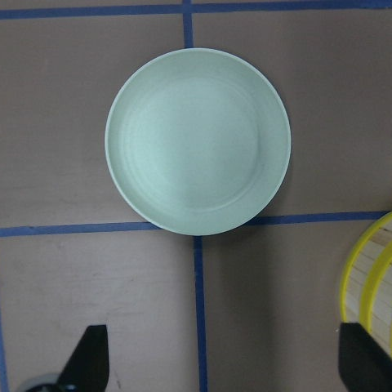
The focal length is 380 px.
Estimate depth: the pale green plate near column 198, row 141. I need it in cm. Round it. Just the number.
43
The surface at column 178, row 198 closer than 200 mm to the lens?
No.
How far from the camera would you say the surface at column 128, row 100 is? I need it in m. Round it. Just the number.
0.41
